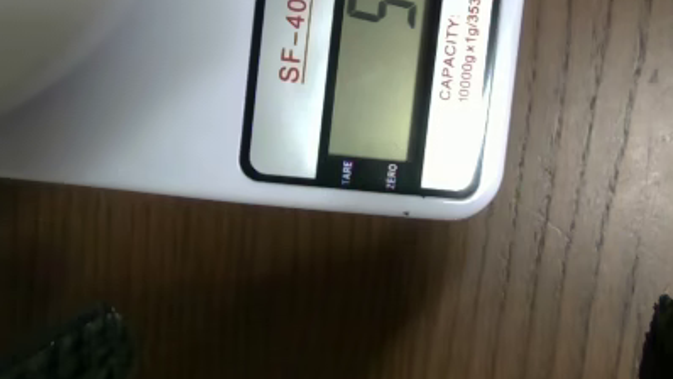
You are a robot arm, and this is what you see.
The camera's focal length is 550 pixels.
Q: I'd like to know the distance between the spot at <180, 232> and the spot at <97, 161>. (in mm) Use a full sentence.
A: Between the spot at <180, 232> and the spot at <97, 161>, the distance is 34mm.
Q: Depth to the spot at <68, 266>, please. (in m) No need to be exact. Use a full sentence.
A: Along the camera's viewing axis, the spot at <68, 266> is 0.16m out.
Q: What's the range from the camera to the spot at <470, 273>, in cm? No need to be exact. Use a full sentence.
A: The spot at <470, 273> lies at roughly 15cm from the camera.
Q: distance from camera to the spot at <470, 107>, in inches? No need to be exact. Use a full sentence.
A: In this image, the depth of the spot at <470, 107> is roughly 5in.
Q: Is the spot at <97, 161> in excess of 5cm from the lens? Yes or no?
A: Yes.
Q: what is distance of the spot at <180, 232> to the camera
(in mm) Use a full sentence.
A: The spot at <180, 232> lies at roughly 153mm from the camera.
